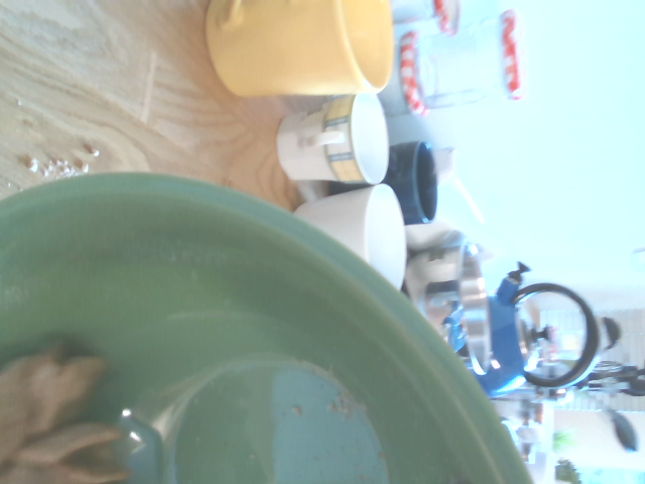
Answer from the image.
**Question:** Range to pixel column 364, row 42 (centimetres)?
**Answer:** 48.1

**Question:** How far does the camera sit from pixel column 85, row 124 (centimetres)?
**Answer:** 33.5

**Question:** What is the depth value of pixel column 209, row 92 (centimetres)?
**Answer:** 43.3

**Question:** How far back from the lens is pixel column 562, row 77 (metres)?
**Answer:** 0.719

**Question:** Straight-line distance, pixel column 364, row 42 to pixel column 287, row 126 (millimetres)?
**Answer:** 94

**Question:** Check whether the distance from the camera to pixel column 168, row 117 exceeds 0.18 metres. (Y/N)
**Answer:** Y

